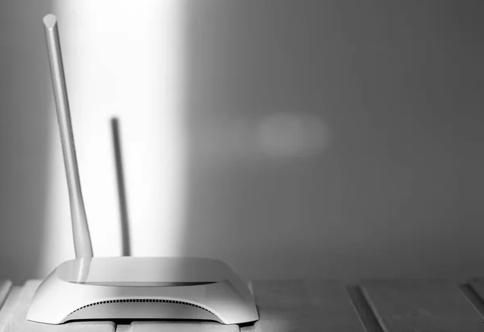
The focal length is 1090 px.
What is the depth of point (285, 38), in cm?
93.2
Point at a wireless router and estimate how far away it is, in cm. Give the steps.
Position in the image: (128, 274)
Edge pixels: (43, 19), (172, 317)
Span in the image = √((172 − 43)² + (317 − 19)²) = 325 px
Actual span ≈ 24.5 cm
Distance = focal length × actual span / span in the image = 1090 × 24.5 / 325 = 82.2 cm
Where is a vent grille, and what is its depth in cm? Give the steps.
Position in the image: (140, 300)
Edge pixels: (68, 315), (211, 312)
Span in the image = √((211 − 68)² + (315 − 312)²) = 143 px
Actual span ≈ 10.8 cm
Distance = focal length × actual span / span in the image = 1090 × 10.8 / 143 = 82.3 cm
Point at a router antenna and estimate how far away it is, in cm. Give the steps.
Position in the image: (68, 142)
Edge pixels: (51, 14), (85, 256)
Span in the image = √((85 − 51)² + (256 − 14)²) = 244 px
Actual span ≈ 19.1 cm
Distance = focal length × actual span / span in the image = 1090 × 19.1 / 244 = 85.3 cm
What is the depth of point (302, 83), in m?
0.940
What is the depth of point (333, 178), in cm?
96.0
